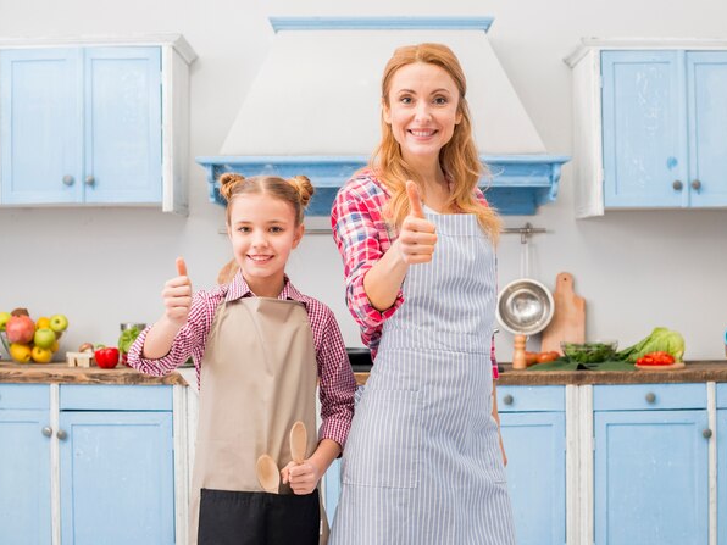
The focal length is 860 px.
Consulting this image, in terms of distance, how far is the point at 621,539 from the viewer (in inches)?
129

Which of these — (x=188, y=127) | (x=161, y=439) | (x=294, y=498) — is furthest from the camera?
(x=188, y=127)

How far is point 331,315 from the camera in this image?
1567 mm

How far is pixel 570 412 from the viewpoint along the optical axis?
326 centimetres

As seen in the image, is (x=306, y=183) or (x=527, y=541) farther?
(x=527, y=541)

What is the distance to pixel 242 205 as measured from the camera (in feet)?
4.85

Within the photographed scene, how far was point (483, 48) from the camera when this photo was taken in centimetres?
365

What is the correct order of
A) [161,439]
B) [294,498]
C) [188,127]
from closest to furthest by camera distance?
1. [294,498]
2. [161,439]
3. [188,127]

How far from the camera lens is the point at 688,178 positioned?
3559 millimetres

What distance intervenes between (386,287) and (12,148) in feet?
8.88

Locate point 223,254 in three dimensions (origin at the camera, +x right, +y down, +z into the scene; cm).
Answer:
(-63, -8, 389)

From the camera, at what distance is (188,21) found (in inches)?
154

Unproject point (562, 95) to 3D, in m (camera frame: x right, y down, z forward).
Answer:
(0.91, -0.80, 3.93)

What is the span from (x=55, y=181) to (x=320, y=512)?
249 centimetres

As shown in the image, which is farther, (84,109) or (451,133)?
(84,109)

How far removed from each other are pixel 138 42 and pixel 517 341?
1.97 metres

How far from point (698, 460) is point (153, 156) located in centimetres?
245

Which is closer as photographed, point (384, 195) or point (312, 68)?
point (384, 195)

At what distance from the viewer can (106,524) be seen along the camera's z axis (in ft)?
10.7

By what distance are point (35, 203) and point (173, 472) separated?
1254 millimetres

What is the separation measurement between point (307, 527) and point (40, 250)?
2.89 metres

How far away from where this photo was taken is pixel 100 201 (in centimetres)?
353

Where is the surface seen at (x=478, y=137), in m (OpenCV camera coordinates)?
(0.47, -0.55, 3.50)
